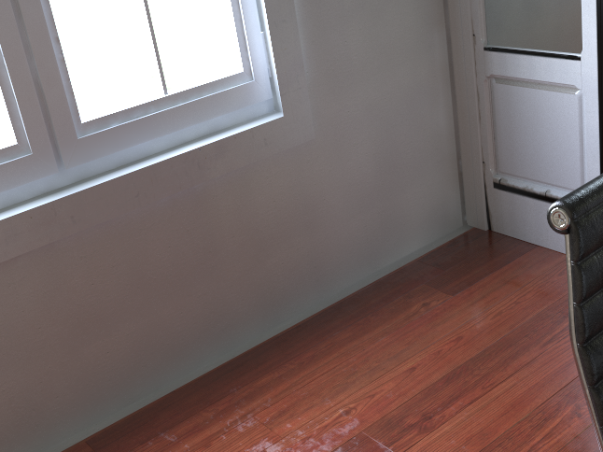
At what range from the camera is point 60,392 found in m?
2.39

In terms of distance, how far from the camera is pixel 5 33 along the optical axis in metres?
2.12

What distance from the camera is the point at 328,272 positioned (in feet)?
9.57

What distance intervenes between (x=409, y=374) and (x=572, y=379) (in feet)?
1.51

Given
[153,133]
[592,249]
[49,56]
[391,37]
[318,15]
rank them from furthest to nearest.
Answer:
[391,37] → [318,15] → [153,133] → [49,56] → [592,249]

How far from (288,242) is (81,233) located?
2.40 ft

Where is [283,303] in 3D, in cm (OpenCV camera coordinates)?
(-6, 26, 282)

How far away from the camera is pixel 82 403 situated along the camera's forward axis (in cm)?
245

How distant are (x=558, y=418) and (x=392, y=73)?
1308mm

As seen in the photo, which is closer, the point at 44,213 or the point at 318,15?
the point at 44,213

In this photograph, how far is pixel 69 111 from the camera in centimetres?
227

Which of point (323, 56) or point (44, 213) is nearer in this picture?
point (44, 213)

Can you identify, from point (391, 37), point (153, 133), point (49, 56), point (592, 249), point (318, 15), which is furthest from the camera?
point (391, 37)

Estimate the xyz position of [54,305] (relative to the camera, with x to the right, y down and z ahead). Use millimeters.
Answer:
(-683, 220, 2317)

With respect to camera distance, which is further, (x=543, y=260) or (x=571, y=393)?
(x=543, y=260)

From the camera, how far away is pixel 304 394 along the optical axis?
2430mm

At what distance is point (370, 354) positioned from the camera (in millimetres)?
2563

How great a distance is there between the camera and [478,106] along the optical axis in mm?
3004

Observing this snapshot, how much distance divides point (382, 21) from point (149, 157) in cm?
94

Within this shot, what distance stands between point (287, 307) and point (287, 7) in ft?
3.28

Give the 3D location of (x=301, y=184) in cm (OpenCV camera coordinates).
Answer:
(0, -14, 275)

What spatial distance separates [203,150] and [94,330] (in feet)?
2.00

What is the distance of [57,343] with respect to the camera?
2352mm
